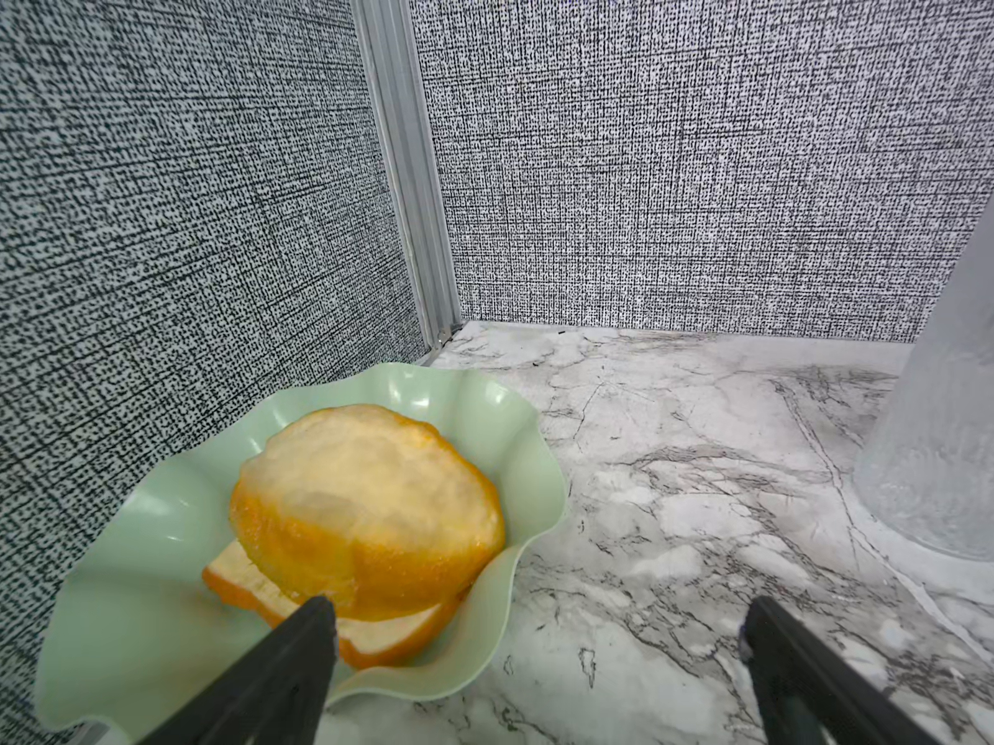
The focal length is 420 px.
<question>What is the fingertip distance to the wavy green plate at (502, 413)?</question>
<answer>17.5 centimeters.</answer>
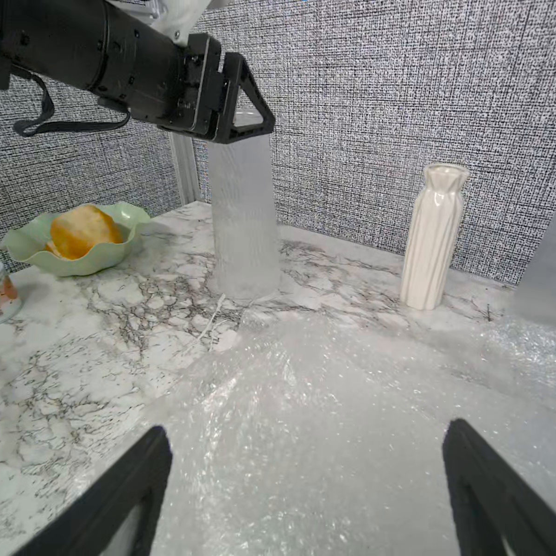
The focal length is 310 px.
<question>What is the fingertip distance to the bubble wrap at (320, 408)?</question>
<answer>25.3 centimeters.</answer>
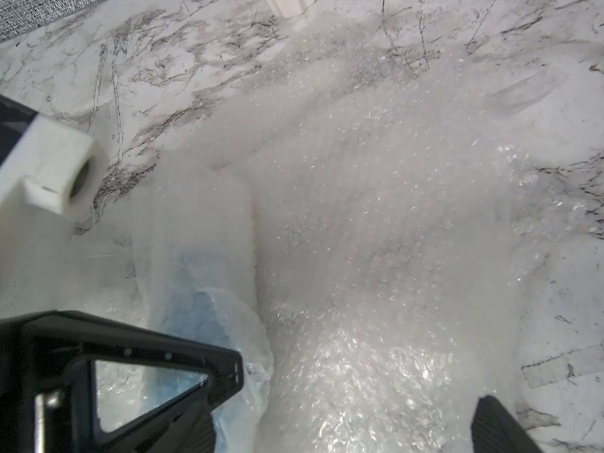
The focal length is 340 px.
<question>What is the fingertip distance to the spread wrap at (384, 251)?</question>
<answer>17.4 centimeters.</answer>
